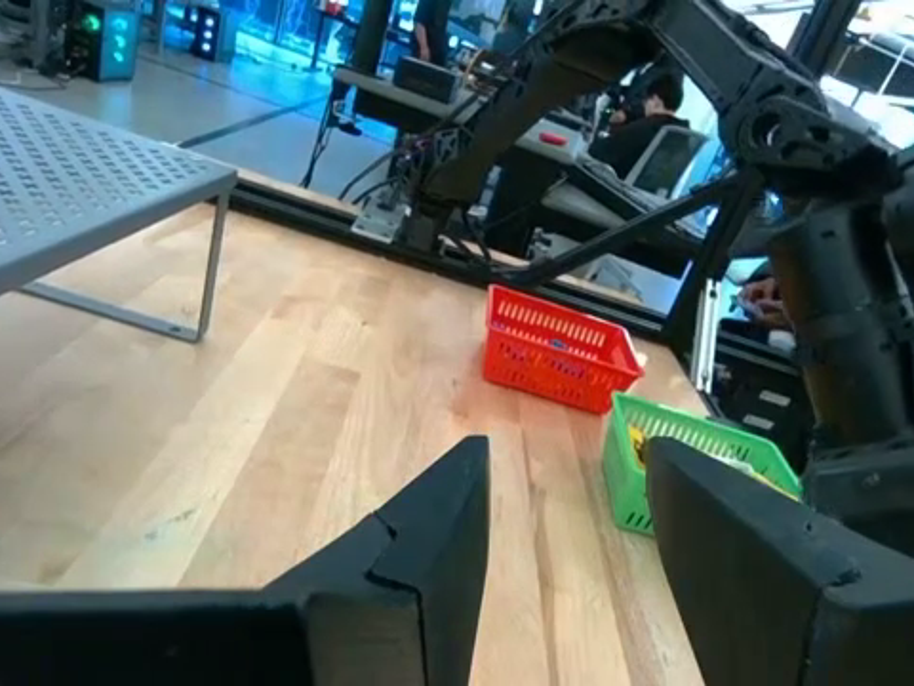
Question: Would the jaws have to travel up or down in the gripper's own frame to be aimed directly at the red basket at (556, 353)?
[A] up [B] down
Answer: [B]

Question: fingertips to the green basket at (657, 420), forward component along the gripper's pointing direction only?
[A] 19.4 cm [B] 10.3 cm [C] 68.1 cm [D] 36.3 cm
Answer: [D]

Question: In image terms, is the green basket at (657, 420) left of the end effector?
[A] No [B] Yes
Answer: [A]

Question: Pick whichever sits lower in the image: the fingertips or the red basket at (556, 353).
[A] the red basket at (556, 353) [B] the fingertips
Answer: [B]

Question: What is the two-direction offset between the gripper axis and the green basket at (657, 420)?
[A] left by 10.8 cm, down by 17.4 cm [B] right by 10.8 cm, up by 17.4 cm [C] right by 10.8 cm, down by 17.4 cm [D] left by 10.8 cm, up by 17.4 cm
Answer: [C]

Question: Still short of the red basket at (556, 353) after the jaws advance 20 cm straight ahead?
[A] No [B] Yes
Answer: [B]

